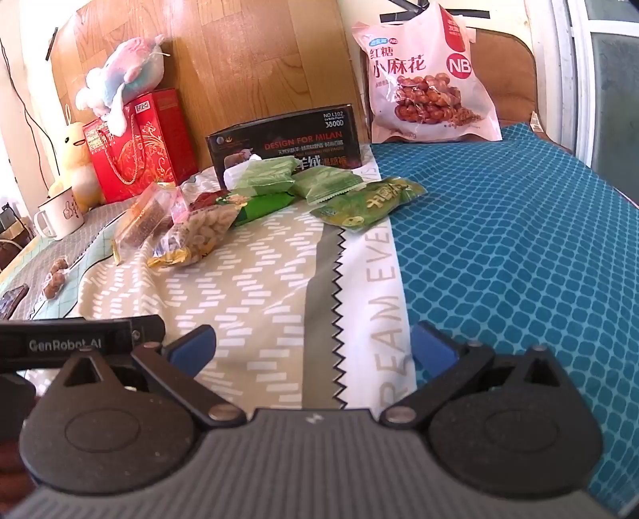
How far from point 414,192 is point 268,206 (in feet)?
0.47

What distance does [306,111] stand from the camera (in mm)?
351

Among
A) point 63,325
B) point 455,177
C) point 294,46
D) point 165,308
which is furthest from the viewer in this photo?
point 294,46

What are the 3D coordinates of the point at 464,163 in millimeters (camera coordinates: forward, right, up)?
(317, 185, 115)

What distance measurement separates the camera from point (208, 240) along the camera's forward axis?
0.24m

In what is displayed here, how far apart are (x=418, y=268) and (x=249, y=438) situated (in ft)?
0.54

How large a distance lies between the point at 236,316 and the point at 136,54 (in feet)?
1.70

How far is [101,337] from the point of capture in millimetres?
112

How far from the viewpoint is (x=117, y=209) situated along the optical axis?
470mm

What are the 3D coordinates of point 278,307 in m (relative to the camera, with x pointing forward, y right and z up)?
(0.181, -0.021, -0.031)

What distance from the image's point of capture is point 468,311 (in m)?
0.15

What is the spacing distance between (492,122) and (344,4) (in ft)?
1.12

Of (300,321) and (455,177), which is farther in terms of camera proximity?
(455,177)

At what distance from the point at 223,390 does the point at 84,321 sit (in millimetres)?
79

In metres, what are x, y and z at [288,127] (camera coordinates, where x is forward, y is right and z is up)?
(0.353, -0.032, 0.165)

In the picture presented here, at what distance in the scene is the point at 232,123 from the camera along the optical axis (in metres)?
0.56

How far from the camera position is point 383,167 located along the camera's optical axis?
1.121ft

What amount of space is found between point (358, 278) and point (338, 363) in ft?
0.21

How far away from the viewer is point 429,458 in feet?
0.14

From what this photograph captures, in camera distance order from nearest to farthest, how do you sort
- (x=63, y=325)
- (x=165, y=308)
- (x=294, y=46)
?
(x=63, y=325) → (x=165, y=308) → (x=294, y=46)

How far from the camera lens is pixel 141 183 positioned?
51.9 cm

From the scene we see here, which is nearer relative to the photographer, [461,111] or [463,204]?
[463,204]
